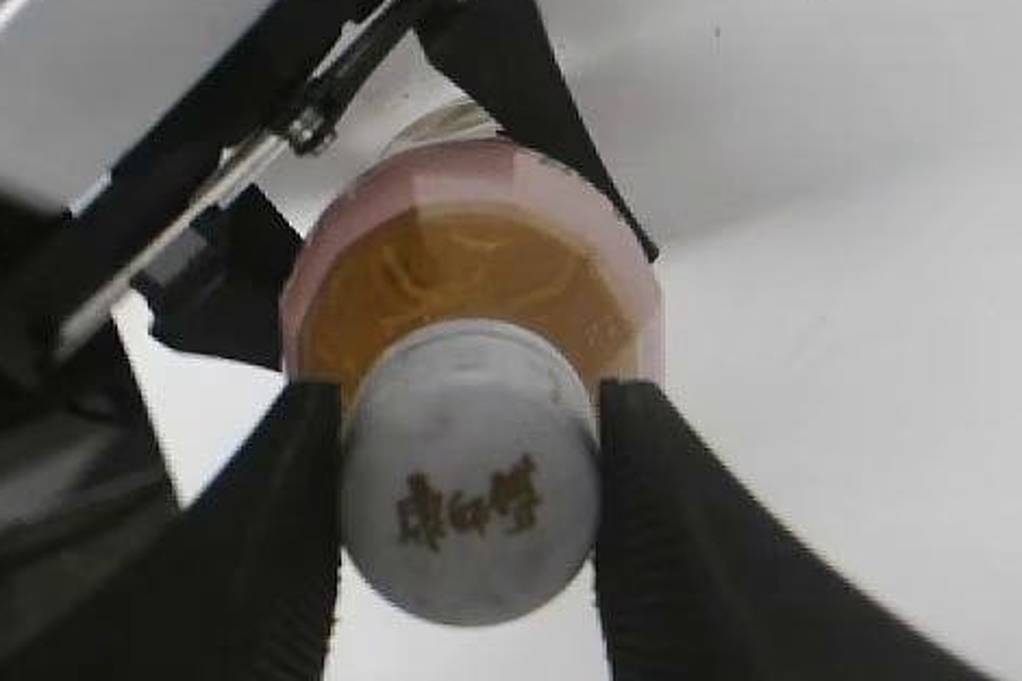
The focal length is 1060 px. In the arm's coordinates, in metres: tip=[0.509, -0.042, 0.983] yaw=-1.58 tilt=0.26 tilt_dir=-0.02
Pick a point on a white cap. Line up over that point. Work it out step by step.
White cap: at (468, 499)
Spot straight below the gripper: (473, 465)
Gap right in the image ≈ 0.000 m
Gap up in the image ≈ 0.002 m
Image right, in the arm's axes = (cos(yaw), sin(yaw)) = (cos(-1.58), sin(-1.58)) = (-0.009, -1.000)
Image up, in the arm's axes = (-sin(yaw), cos(yaw)) = (1.000, -0.009)
Move = gap right * image right + gap up * image up = 0.000 * (-0.009, -1.000) + 0.002 * (1.000, -0.009) = (0.002, 0.000) m
Goal = tip + move = (0.509, -0.042) + (0.002, 0.000) = (0.511, -0.042) m
Distance to move = sqrt(0.002^2 + 0.000^2) = 0.002 m
Lined up already (within 0.02 m)? 0.002 < 0.02, so yes
